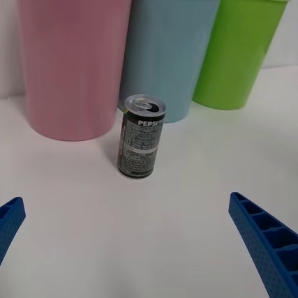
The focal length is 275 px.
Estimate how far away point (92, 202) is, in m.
0.329
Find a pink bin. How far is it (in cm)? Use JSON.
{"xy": [71, 50], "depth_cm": 35.2}
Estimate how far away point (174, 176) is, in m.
0.386
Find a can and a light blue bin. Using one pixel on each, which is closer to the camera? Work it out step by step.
Can: at (142, 136), depth ≈ 33.5 cm
Light blue bin: at (164, 44), depth ≈ 42.5 cm
Compare the depths: 33.5 < 42.5
Answer: can
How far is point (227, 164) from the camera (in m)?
0.423
